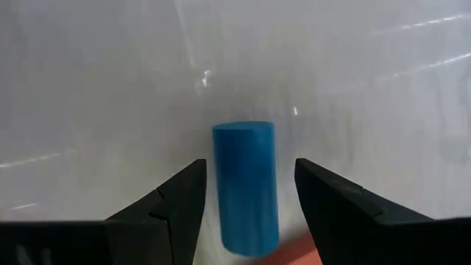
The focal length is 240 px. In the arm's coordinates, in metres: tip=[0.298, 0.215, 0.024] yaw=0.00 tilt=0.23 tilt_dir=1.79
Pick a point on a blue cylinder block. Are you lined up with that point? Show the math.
Blue cylinder block: at (245, 184)
Where the gripper would land: (256, 172)
Error right in the picture ≈ -0.005 m
Error up in the picture ≈ -0.004 m
Picture right, in the arm's axes = (cos(yaw), sin(yaw)) = (cos(0.00), sin(0.00)) = (1.000, 0.000)
Picture up, in the arm's axes = (-sin(yaw), cos(yaw)) = (0.000, 1.000)
Move = error right * picture right + error up * picture up = -0.005 * (1.000, 0.000) + (-0.004) * (0.000, 1.000) = (-0.005, -0.004) m
Target = tip + move = (0.298, 0.215) + (-0.005, -0.004) = (0.293, 0.211) m
Distance to move = sqrt((-0.005)^2 + (-0.004)^2) = 0.006 m
Lined up (within 0.02 m)? 0.006 < 0.02, so yes
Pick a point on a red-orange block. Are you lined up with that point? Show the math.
Red-orange block: at (298, 254)
Where the gripper would land: (256, 172)
Error right in the picture ≈ 0.025 m
Error up in the picture ≈ -0.054 m
Picture right, in the arm's axes = (cos(yaw), sin(yaw)) = (cos(0.00), sin(0.00)) = (1.000, 0.000)
Picture up, in the arm's axes = (-sin(yaw), cos(yaw)) = (0.000, 1.000)
Move = error right * picture right + error up * picture up = 0.025 * (1.000, 0.000) + (-0.054) * (0.000, 1.000) = (0.025, -0.054) m
Target = tip + move = (0.298, 0.215) + (0.025, -0.054) = (0.323, 0.161) m
Distance to move = sqrt(0.025^2 + (-0.054)^2) = 0.060 m
Lined up (within 0.02 m)? 0.060 >= 0.02, so no
